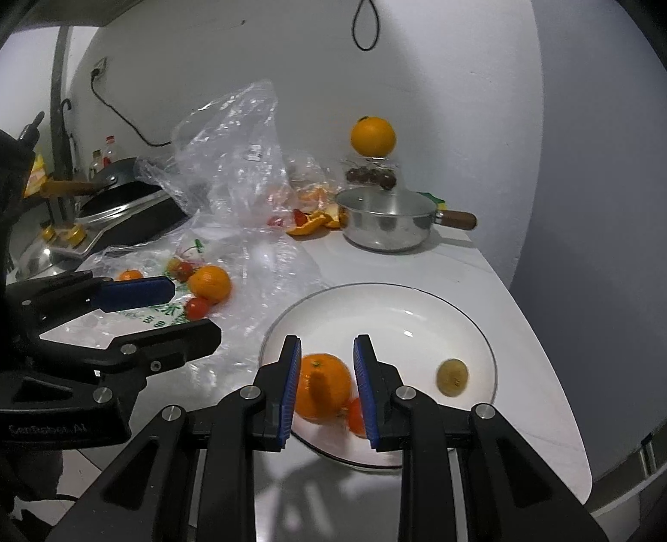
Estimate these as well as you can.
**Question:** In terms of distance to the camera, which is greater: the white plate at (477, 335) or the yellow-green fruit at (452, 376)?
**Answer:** That's the white plate.

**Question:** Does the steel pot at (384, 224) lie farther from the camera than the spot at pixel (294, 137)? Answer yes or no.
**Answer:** No.

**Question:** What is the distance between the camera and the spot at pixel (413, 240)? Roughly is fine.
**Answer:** Looks like 37 centimetres.

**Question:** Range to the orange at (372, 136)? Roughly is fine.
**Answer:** Close to 47 centimetres.

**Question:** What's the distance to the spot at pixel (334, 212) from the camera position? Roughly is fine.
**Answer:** 47 centimetres, roughly.

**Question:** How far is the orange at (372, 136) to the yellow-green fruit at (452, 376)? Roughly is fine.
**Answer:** Close to 46 centimetres.

